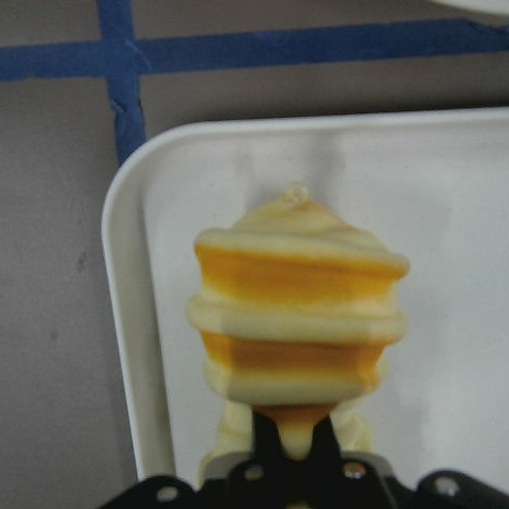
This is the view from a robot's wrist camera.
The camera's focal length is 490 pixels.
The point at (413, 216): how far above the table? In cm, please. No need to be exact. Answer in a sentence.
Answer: Relative to the table, the height of the point at (413, 216) is 0 cm.
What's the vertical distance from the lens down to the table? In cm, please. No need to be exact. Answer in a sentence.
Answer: The lens's height over the table is 16 cm.
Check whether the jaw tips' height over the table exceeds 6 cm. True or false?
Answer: False
